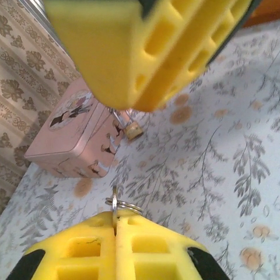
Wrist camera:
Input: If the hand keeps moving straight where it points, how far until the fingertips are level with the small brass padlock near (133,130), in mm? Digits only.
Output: 311
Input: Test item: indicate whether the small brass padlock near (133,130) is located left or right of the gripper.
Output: right
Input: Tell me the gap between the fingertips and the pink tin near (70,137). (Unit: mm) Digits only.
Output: 315
